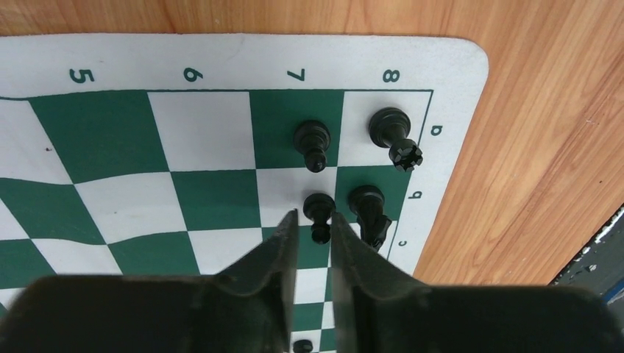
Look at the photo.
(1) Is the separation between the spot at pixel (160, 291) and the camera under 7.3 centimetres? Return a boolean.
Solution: True
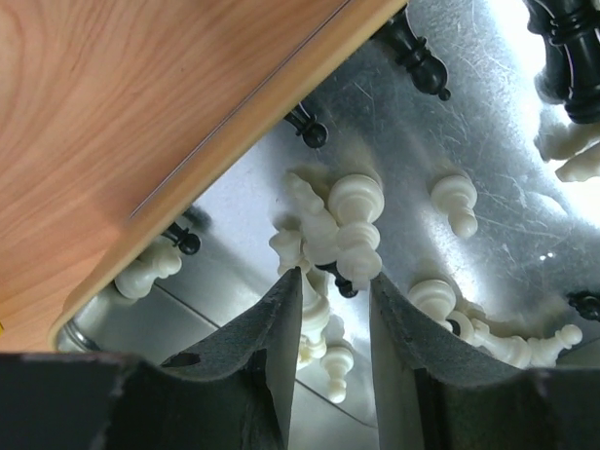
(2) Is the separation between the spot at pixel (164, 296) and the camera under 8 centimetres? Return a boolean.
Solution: False
